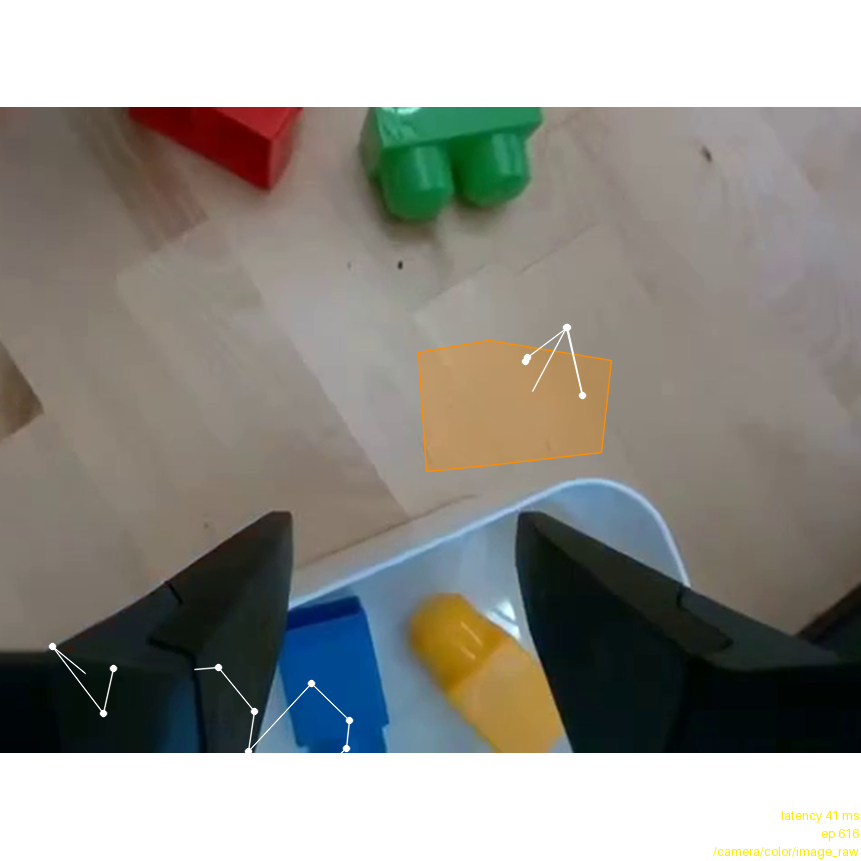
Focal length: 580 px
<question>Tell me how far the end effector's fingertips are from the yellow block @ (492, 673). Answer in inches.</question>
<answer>approx. 4.9 inches</answer>
